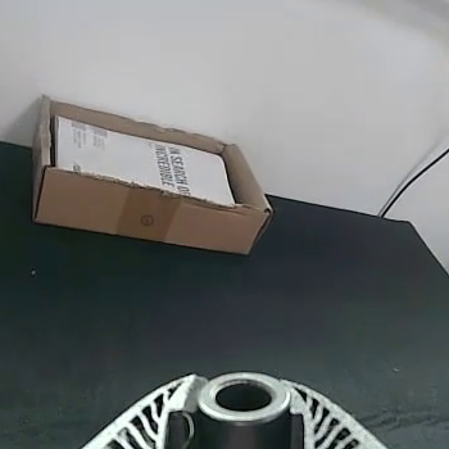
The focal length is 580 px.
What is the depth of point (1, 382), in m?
0.341
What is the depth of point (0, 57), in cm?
46.4
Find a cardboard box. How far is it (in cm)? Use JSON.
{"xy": [73, 199], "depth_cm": 45.1}
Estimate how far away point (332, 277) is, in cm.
57.8
